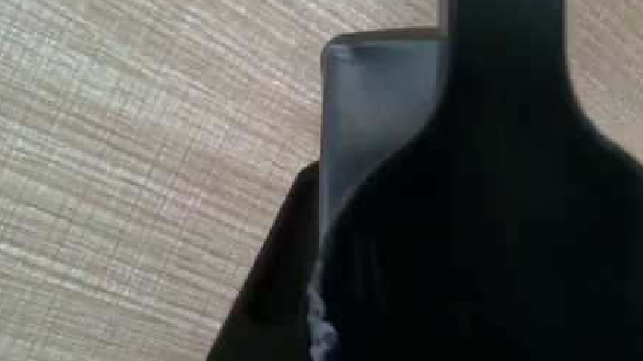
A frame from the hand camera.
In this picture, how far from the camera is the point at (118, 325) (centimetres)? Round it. 17
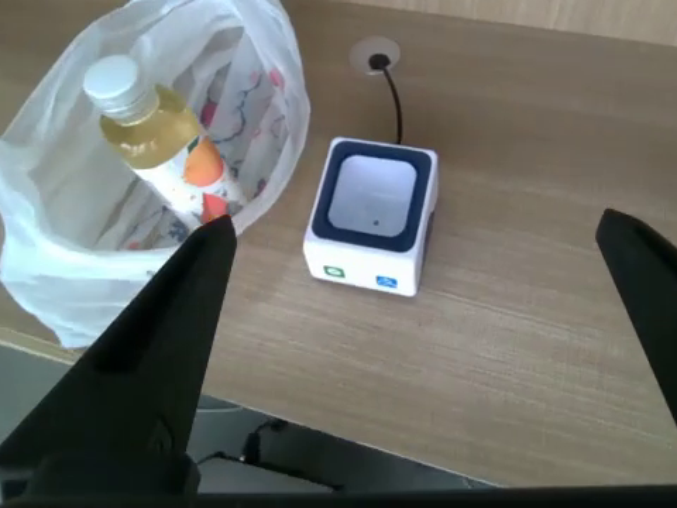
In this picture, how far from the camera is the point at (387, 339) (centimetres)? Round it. 38
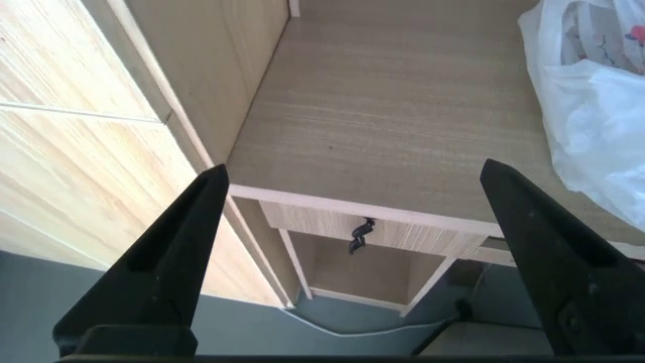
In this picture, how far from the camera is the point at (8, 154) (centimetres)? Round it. 38
